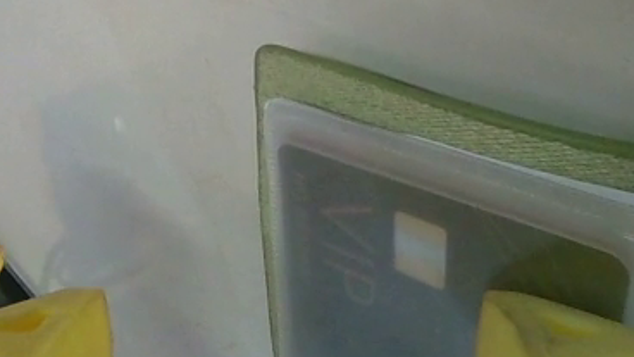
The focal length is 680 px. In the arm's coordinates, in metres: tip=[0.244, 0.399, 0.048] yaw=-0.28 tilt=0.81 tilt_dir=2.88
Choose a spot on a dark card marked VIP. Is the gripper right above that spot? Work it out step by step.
Dark card marked VIP: at (419, 269)
Where the gripper would land: (399, 246)
Offset right in the image ≈ 0.005 m
Offset up in the image ≈ -0.002 m
Image right, in the arm's axes = (cos(yaw), sin(yaw)) = (cos(-0.28), sin(-0.28)) = (0.961, -0.276)
Image up, in the arm's axes = (-sin(yaw), cos(yaw)) = (0.276, 0.961)
Move = offset right * image right + offset up * image up = 0.005 * (0.961, -0.276) + (-0.002) * (0.276, 0.961) = (0.004, -0.003) m
Target = tip + move = (0.244, 0.399) + (0.004, -0.003) = (0.248, 0.396) m
Distance to move = sqrt(0.004^2 + (-0.003)^2) = 0.005 m
Lined up (within 0.02 m)? 0.005 < 0.02, so yes
